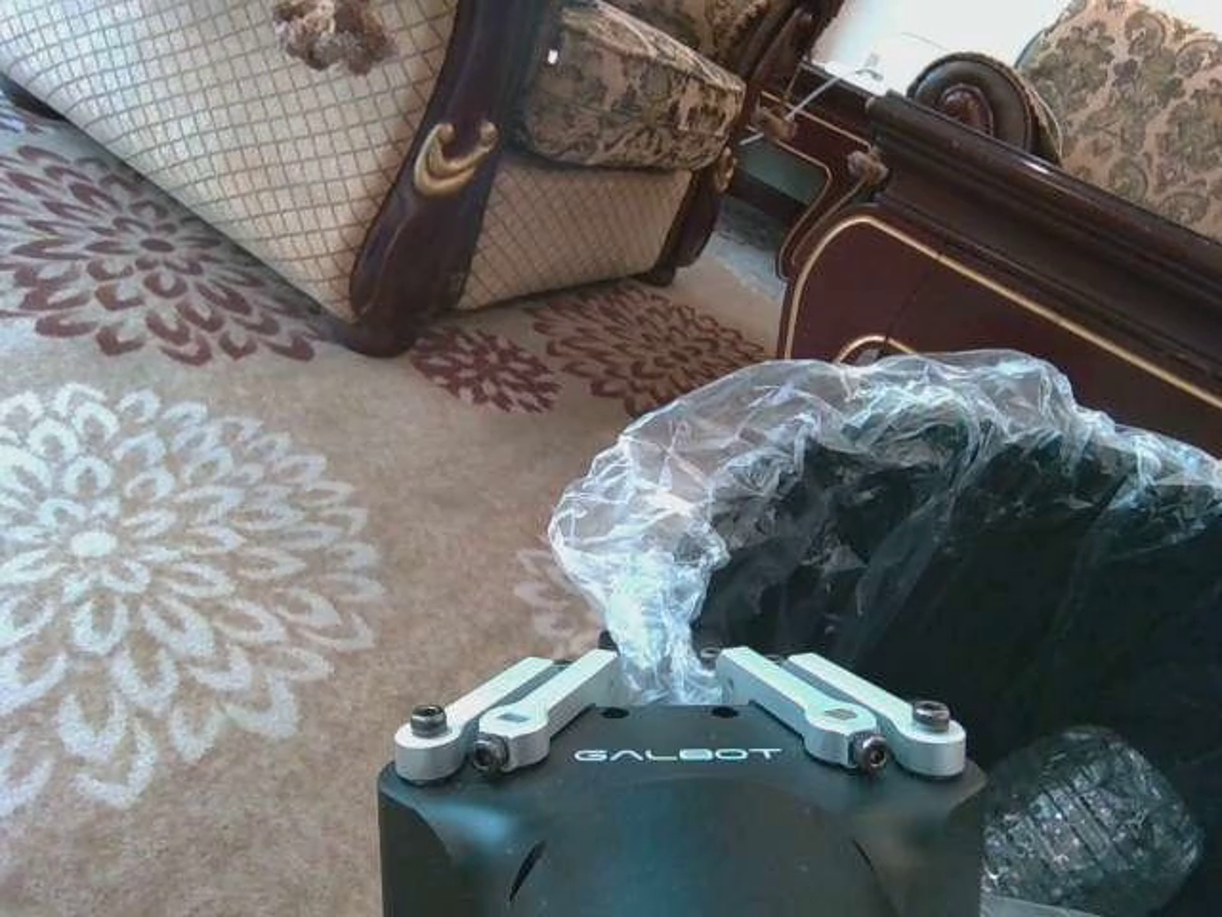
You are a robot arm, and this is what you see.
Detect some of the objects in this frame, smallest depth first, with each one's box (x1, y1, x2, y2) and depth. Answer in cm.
1. dark wooden table: [779, 96, 1222, 455], 69.7 cm
2. beige upholstered sofa: [0, 0, 840, 353], 91.8 cm
3. patterned seat cushion: [517, 0, 745, 170], 96.8 cm
4. patterned seat cushion: [1020, 0, 1222, 241], 200.5 cm

